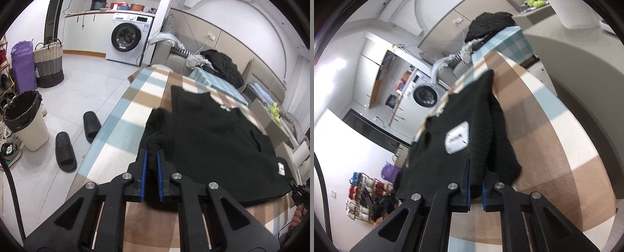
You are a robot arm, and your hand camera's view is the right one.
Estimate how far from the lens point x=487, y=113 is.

194 mm

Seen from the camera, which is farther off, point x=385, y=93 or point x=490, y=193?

Point x=385, y=93

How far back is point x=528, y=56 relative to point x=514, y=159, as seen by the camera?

719 mm

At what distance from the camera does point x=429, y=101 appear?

2164 mm

